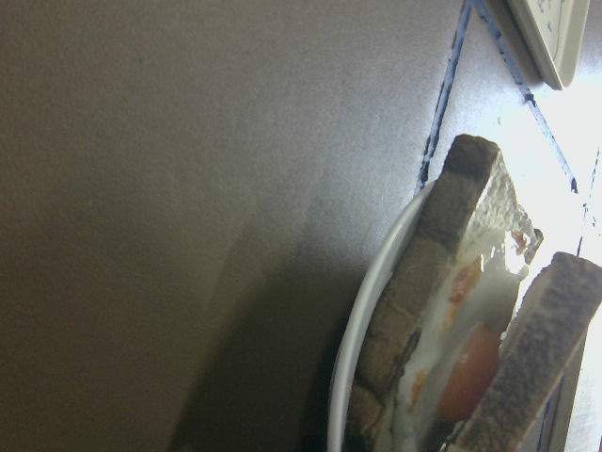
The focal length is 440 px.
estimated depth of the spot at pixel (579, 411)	57.4 cm
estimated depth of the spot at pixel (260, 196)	15.2 cm
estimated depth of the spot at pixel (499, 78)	29.0 cm
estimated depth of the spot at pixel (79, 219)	11.0 cm
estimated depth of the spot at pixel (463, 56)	24.9 cm
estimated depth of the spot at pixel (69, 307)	11.1 cm
